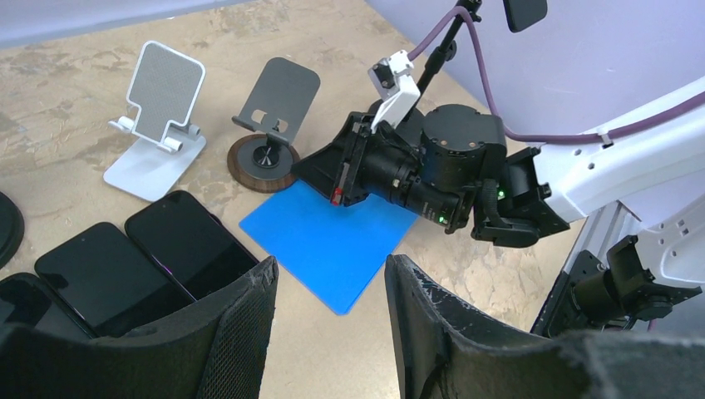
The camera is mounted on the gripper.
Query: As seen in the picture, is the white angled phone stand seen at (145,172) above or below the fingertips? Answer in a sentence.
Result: The white angled phone stand seen at (145,172) appears above the fingertips in the picture.
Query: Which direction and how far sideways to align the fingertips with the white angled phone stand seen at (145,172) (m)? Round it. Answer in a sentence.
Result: Compared with the fingertips, the white angled phone stand seen at (145,172) sits off to the side by 0.23 m left.
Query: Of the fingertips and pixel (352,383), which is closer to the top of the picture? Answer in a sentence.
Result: The fingertips are nearer the top of the picture than pixel (352,383).
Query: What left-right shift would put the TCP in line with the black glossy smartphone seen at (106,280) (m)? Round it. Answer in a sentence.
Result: I need to move sideways to line up with the black glossy smartphone seen at (106,280), and the move is 0.23 m left.
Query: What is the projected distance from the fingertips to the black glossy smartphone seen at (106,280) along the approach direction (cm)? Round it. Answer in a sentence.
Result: Ignoring sideways offset, the black glossy smartphone seen at (106,280) is ahead of the fingertips along the tool axis by 9 cm.
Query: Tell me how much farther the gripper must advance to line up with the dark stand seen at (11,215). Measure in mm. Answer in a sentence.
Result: The approach-axis offset between the TCP and the dark stand seen at (11,215) is 131 mm.
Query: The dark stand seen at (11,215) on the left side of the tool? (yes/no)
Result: Yes
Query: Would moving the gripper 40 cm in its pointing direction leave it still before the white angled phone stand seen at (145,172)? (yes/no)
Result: No
